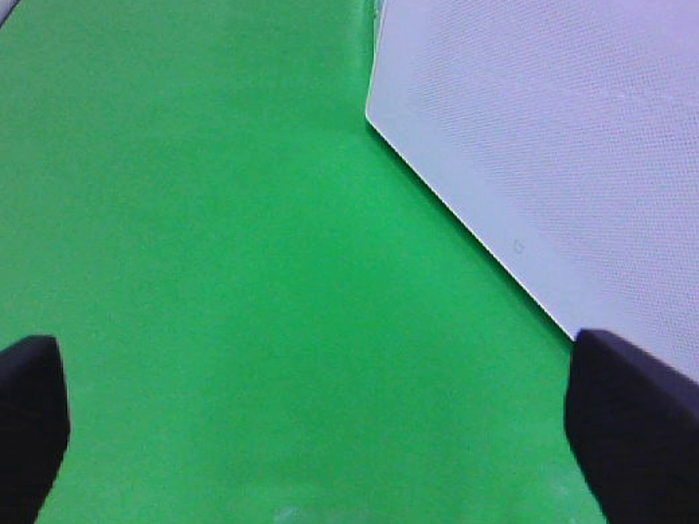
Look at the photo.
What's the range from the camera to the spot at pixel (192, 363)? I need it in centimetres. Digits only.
41.0

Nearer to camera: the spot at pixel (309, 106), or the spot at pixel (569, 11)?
spot at pixel (569, 11)

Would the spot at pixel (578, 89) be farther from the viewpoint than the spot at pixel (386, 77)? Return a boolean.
False

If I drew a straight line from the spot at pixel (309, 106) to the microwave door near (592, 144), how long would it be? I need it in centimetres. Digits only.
27.8

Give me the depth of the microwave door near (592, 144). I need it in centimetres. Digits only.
36.2

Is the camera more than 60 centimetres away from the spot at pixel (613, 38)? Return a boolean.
False

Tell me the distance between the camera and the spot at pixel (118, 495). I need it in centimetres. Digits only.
36.0

